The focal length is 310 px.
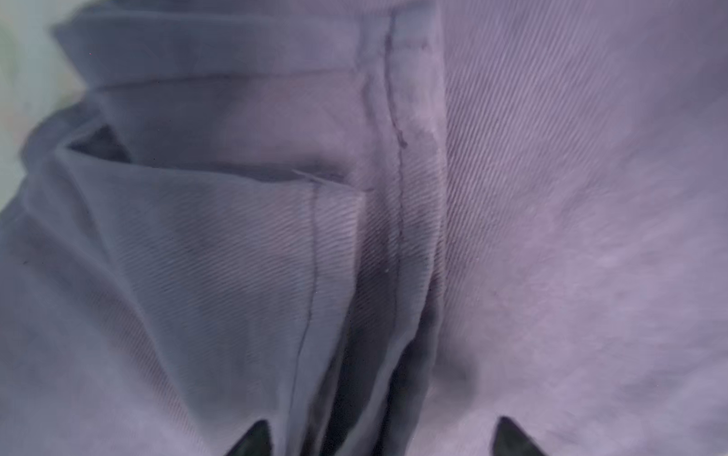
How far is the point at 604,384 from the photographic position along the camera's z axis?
9.7 cm

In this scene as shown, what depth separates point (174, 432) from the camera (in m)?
0.124

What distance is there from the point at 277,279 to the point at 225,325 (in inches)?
1.00

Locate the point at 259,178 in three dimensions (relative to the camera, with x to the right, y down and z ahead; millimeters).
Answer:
(-33, -14, 103)

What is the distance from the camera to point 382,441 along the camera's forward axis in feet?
0.362

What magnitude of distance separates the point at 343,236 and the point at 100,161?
0.081 meters

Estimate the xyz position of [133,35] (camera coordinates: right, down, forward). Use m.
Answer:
(-0.070, -0.054, 0.102)

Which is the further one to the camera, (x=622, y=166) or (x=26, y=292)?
(x=26, y=292)

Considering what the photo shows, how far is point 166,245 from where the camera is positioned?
0.101 m

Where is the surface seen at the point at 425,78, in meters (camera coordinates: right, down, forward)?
(0.018, -0.039, 0.089)

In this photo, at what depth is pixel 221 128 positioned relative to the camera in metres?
0.104

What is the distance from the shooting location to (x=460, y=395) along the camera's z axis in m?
0.108

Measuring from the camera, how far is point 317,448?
0.104 metres

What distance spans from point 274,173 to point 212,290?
0.041 meters

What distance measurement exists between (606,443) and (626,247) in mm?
66

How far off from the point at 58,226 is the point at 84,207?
1.6 centimetres

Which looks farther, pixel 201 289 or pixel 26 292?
pixel 26 292

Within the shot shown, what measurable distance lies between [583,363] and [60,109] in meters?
0.210

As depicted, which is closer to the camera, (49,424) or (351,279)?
(351,279)

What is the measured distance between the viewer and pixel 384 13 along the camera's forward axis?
0.302 feet

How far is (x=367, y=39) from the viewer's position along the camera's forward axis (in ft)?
0.304
